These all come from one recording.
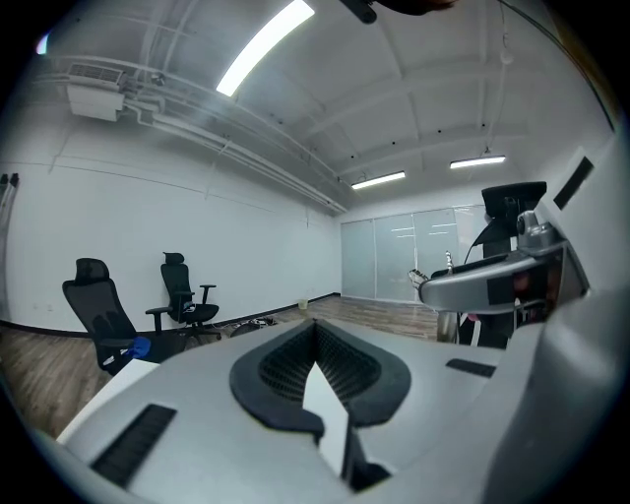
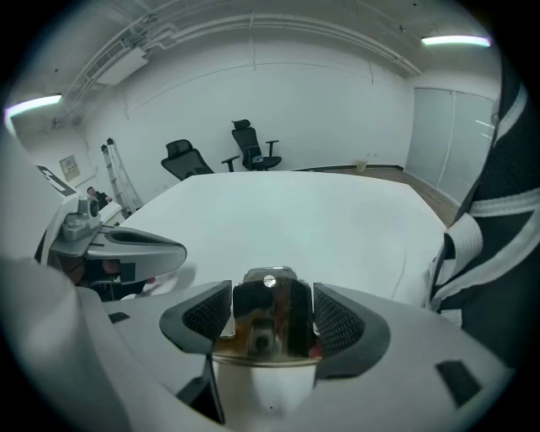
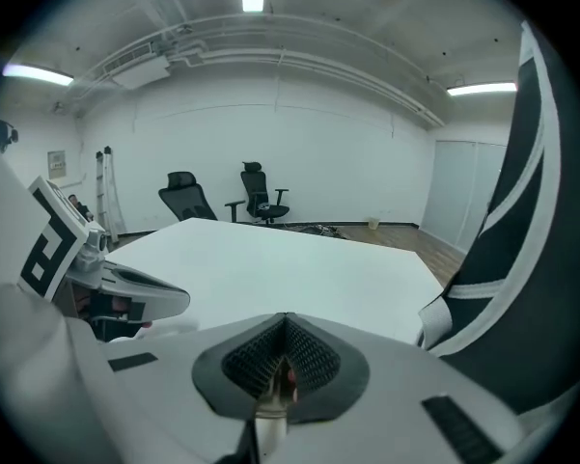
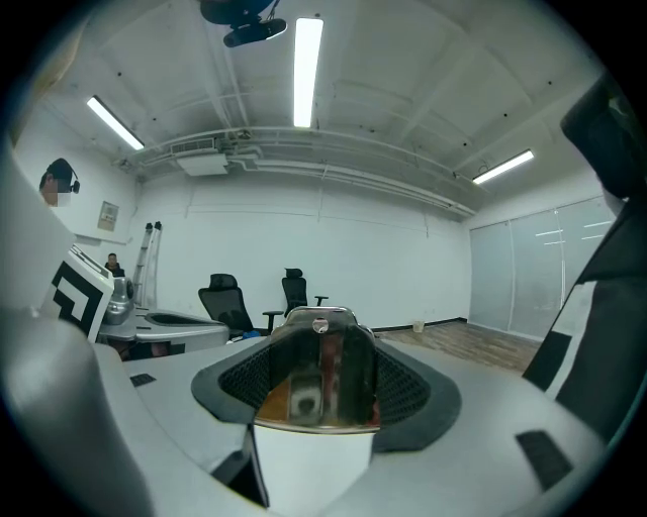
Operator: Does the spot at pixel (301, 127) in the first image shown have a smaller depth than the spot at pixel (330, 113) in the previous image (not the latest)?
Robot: no
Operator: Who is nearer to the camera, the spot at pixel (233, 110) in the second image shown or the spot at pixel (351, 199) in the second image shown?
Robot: the spot at pixel (351, 199) in the second image shown
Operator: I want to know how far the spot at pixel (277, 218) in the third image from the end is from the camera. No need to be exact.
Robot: 0.2 meters
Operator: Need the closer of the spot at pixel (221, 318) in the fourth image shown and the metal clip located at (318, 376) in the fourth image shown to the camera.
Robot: the metal clip located at (318, 376) in the fourth image shown
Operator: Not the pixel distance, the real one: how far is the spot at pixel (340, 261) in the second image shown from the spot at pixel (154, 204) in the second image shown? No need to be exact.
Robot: 0.6 meters
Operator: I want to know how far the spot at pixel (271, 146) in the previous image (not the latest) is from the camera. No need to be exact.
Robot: 2.2 meters
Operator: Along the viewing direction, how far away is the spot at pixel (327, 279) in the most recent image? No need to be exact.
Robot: 2.7 meters
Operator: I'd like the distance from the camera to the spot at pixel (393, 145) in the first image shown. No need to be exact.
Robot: 3.0 meters
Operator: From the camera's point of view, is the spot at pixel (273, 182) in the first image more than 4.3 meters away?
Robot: no
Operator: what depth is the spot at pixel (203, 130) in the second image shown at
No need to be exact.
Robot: 1.8 meters
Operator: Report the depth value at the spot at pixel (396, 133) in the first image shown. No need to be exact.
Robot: 2.6 meters
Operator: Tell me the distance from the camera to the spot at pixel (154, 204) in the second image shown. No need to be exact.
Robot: 0.4 meters
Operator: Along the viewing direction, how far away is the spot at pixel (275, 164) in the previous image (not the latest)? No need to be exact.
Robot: 2.4 meters
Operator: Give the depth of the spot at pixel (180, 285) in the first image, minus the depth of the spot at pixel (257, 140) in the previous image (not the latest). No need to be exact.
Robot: -0.7 meters
